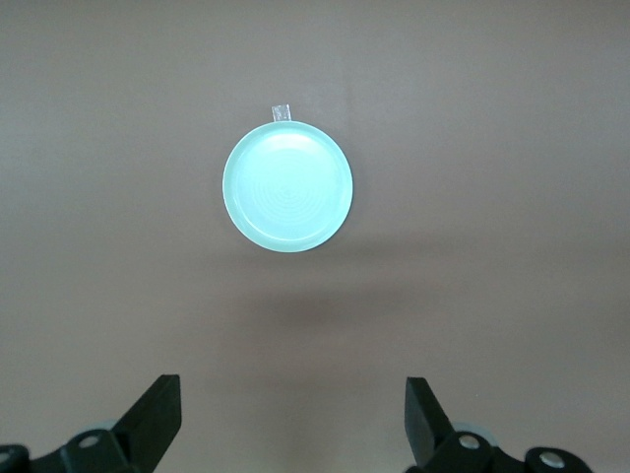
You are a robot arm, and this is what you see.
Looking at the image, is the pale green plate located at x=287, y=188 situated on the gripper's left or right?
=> left
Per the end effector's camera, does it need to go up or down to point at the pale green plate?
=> up
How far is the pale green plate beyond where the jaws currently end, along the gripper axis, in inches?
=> 15.8
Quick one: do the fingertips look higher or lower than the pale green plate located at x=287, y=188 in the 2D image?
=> lower
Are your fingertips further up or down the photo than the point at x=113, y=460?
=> up
